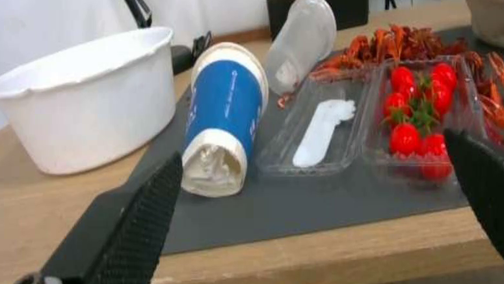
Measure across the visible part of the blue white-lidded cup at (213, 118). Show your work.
Actual size ≈ 7.0 cm
Opposite edges: (188, 116), (257, 124)
Size in pixels = √((257 − 188)² + (124 − 116)²) = 69 px
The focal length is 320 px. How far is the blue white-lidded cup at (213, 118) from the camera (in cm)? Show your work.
Depth = focal length × actual size ÷ size in pixels = 320 × 7.0 ÷ 69 = 32.5 cm
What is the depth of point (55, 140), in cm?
37.1
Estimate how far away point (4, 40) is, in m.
0.852
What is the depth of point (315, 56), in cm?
51.5
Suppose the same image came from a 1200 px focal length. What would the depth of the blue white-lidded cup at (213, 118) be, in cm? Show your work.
Depth = focal length × actual size ÷ size in pixels = 1200 × 7.0 ÷ 69 = 121.7 cm
